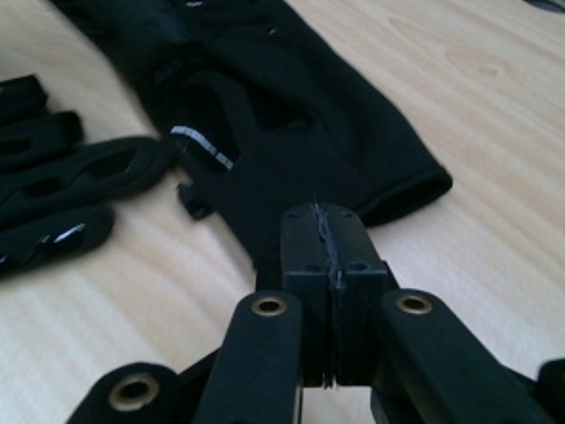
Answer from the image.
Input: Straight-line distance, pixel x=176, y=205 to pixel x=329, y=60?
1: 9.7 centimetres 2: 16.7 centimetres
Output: 1: 9.7 centimetres
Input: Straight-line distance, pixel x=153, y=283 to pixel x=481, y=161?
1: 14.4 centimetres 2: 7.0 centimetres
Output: 1: 14.4 centimetres
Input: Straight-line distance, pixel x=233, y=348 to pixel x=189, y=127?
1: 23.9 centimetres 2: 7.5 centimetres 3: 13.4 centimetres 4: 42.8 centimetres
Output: 3: 13.4 centimetres
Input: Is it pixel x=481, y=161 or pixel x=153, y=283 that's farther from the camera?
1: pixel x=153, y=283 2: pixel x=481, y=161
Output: 2: pixel x=481, y=161
